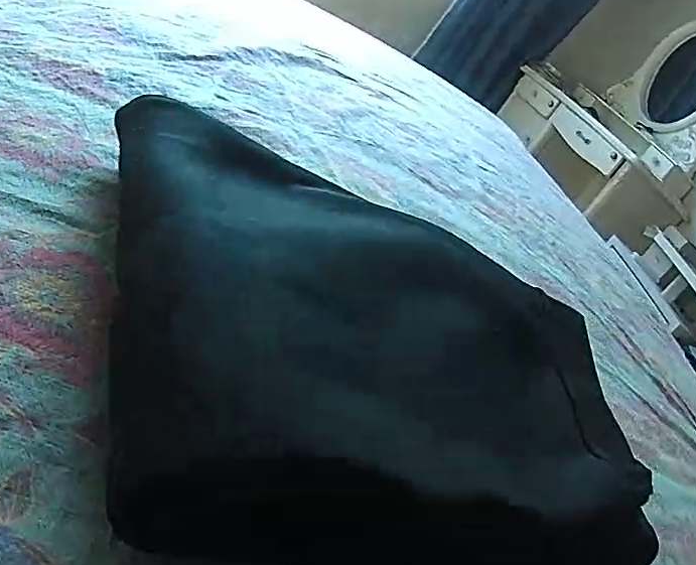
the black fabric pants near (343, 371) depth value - 21.9 cm
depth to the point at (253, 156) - 32.3 cm
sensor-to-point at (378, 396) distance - 22.0 cm
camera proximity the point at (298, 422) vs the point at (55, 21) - the point at (298, 422)
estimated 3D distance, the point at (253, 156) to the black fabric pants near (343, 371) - 15.0 cm
